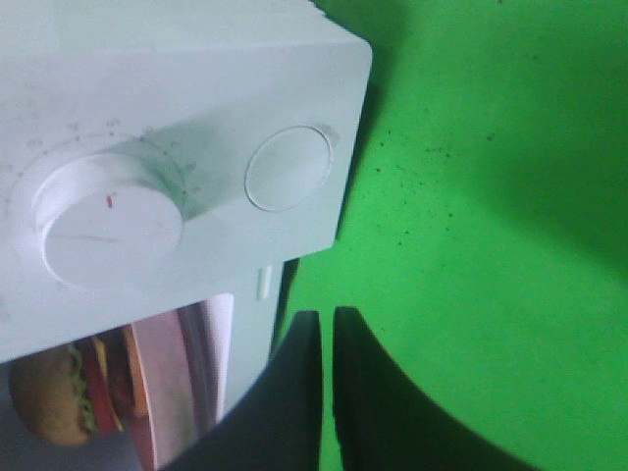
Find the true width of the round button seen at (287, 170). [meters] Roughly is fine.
0.03 meters
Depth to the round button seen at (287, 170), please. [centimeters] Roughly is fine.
17 centimeters
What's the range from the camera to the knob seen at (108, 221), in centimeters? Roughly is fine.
13 centimeters
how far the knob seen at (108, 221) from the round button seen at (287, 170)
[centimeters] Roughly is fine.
6 centimeters
